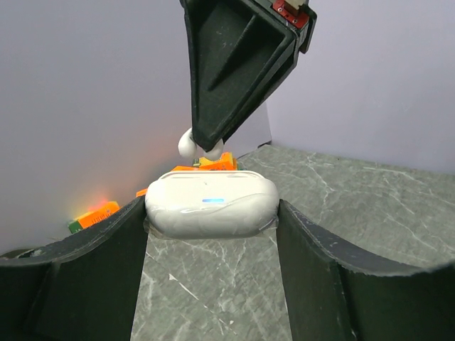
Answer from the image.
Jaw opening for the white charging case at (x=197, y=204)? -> approx. 32 millimeters
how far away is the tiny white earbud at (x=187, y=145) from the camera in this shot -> approx. 175 millimeters
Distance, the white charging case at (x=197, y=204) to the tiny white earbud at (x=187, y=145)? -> approx. 57 millimeters
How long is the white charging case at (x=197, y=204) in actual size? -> approx. 63 millimeters
